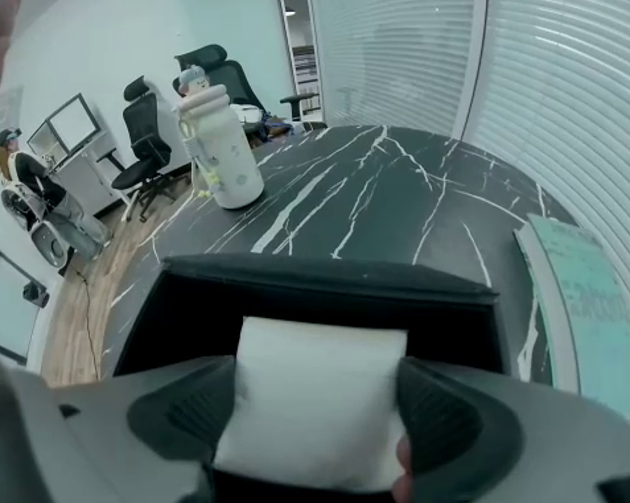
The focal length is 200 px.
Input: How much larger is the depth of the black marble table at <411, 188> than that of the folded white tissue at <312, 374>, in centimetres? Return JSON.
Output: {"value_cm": 19.3}
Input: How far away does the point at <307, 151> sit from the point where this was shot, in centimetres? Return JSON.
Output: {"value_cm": 38.8}
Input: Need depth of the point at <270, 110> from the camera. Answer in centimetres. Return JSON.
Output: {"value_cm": 190.6}
